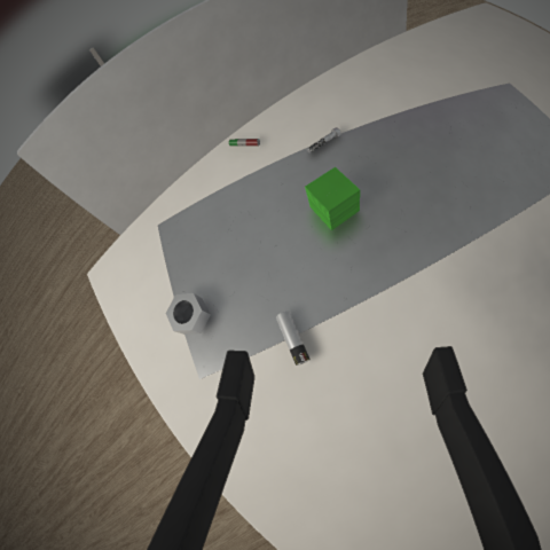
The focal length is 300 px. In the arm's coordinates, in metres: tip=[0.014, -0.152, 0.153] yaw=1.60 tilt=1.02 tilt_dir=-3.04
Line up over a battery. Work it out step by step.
Battery: pixel (292, 338)
Spot straight below the gripper: (346, 371)
Error right in the picture ≈ -0.047 m
Error up in the picture ≈ 0.029 m
Picture right, in the arm's axes = (cos(yaw), sin(yaw)) = (cos(1.60), sin(1.60)) = (-0.029, 1.000)
Picture up, in the arm's axes = (-sin(yaw), cos(yaw)) = (-1.000, -0.029)
Move = error right · picture right + error up · picture up = -0.047 · (-0.029, 1.000) + 0.029 · (-1.000, -0.029) = (-0.028, -0.048) m
Target = tip + move = (0.014, -0.152) + (-0.028, -0.048) = (-0.014, -0.200) m
Distance to move = √((-0.028)² + (-0.048)²) = 0.056 m
Lined up before moving (within 0.02 m)? 0.056 ≥ 0.02, so no
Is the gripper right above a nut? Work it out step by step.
Nut: pixel (179, 312)
Spot straight below the gripper: (346, 371)
Error right in the picture ≈ -0.172 m
Error up in the picture ≈ 0.056 m
Picture right, in the arm's axes = (cos(yaw), sin(yaw)) = (cos(1.60), sin(1.60)) = (-0.029, 1.000)
Picture up, in the arm's axes = (-sin(yaw), cos(yaw)) = (-1.000, -0.029)
Move = error right · picture right + error up · picture up = -0.172 · (-0.029, 1.000) + 0.056 · (-1.000, -0.029) = (-0.051, -0.174) m
Target = tip + move = (0.014, -0.152) + (-0.051, -0.174) = (-0.037, -0.326) m
Distance to move = √((-0.051)² + (-0.174)²) = 0.181 m
Lined up (within 0.02 m)? 0.181 ≥ 0.02, so no
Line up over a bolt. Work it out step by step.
Bolt: pixel (325, 140)
Spot straight below the gripper: (346, 371)
Error right in the picture ≈ -0.013 m
Error up in the picture ≈ 0.269 m
Picture right, in the arm's axes = (cos(yaw), sin(yaw)) = (cos(1.60), sin(1.60)) = (-0.029, 1.000)
Picture up, in the arm's axes = (-sin(yaw), cos(yaw)) = (-1.000, -0.029)
Move = error right · picture right + error up · picture up = -0.013 · (-0.029, 1.000) + 0.269 · (-1.000, -0.029) = (-0.269, -0.021) m
Target = tip + move = (0.014, -0.152) + (-0.269, -0.021) = (-0.255, -0.173) m
Distance to move = √((-0.269)² + (-0.021)²) = 0.270 m
Lined up before moving (within 0.02 m)? 0.270 ≥ 0.02, so no
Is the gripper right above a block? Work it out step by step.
Block: pixel (334, 197)
Spot straight below the gripper: (346, 371)
Error right in the picture ≈ -0.005 m
Error up in the picture ≈ 0.158 m
Picture right, in the arm's axes = (cos(yaw), sin(yaw)) = (cos(1.60), sin(1.60)) = (-0.029, 1.000)
Picture up, in the arm's axes = (-sin(yaw), cos(yaw)) = (-1.000, -0.029)
Move = error right · picture right + error up · picture up = -0.005 · (-0.029, 1.000) + 0.158 · (-1.000, -0.029) = (-0.158, -0.010) m
Target = tip + move = (0.014, -0.152) + (-0.158, -0.010) = (-0.144, -0.162) m
Distance to move = √((-0.158)² + (-0.010)²) = 0.158 m
Lined up (within 0.02 m)? 0.158 ≥ 0.02, so no
